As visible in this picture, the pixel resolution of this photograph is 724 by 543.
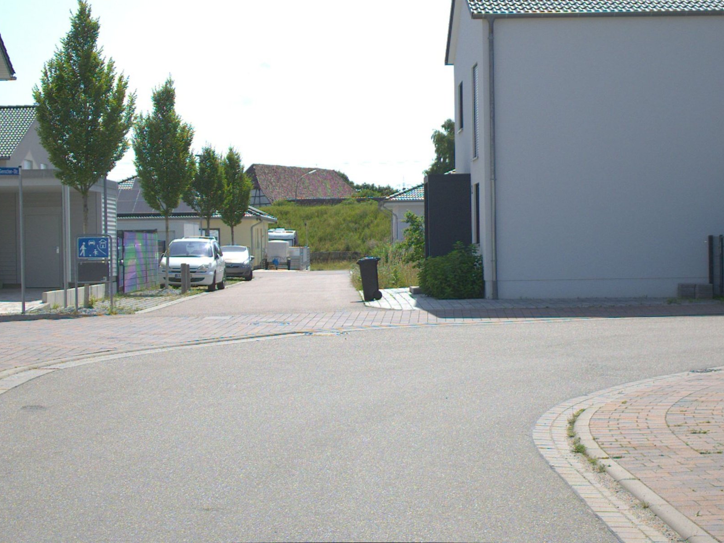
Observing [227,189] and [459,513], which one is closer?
[459,513]

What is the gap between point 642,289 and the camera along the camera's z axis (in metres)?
33.0

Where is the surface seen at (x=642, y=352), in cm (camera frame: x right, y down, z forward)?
(386, 111, 2138)

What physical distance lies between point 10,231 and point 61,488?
109 ft

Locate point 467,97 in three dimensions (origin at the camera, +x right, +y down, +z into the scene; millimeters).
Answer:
(2783, -4591, 41033)

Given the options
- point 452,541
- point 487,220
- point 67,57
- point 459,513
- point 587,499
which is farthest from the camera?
point 487,220

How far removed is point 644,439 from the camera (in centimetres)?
1223

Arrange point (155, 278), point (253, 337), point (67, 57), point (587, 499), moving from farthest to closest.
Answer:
point (155, 278), point (67, 57), point (253, 337), point (587, 499)

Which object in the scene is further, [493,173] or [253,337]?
[493,173]

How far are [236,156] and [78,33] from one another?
44187mm

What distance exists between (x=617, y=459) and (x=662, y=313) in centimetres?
1759

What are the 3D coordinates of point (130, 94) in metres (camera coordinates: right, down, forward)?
(-4.89, -3.71, 32.65)

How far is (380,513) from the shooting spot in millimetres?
8865

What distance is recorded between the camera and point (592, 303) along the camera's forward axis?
101ft

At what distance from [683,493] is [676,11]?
24.4 meters

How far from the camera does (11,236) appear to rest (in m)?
42.0

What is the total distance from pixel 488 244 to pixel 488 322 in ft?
22.8

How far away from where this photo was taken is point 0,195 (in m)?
41.6

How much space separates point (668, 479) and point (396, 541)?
110 inches

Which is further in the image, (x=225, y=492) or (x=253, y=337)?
(x=253, y=337)

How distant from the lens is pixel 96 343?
22.2m

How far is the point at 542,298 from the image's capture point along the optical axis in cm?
3283

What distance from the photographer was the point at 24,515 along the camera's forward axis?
8.65 meters
